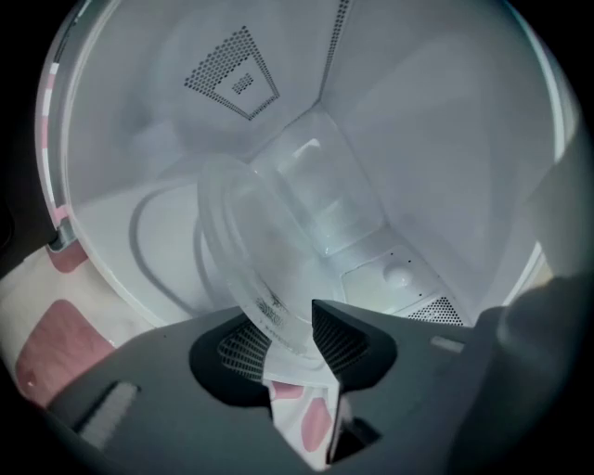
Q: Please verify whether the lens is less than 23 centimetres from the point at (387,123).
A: Yes
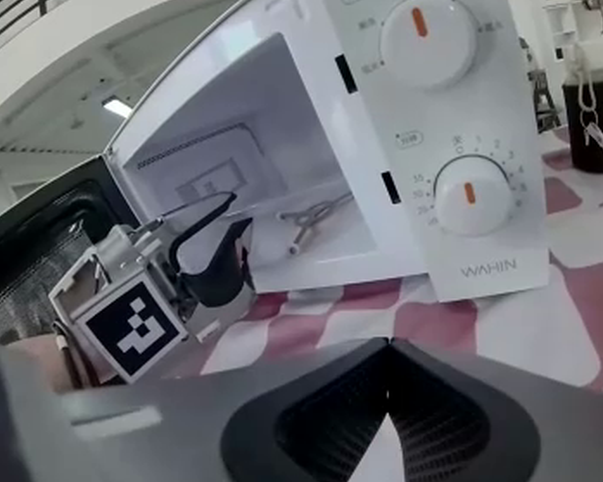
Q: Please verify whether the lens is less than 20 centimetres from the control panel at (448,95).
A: Yes
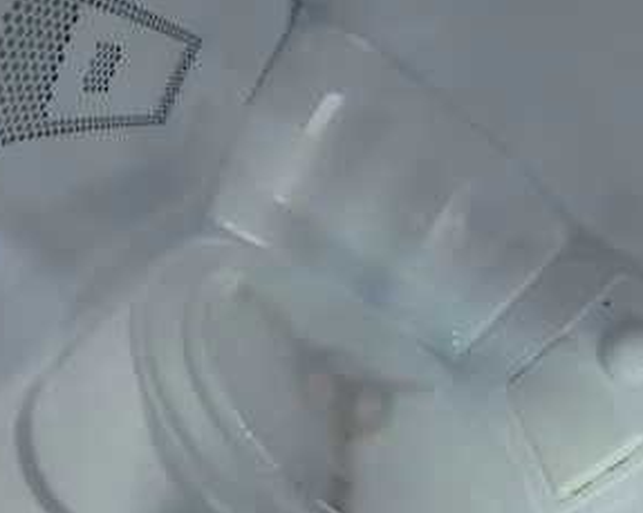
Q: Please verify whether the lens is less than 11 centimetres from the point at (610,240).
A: No
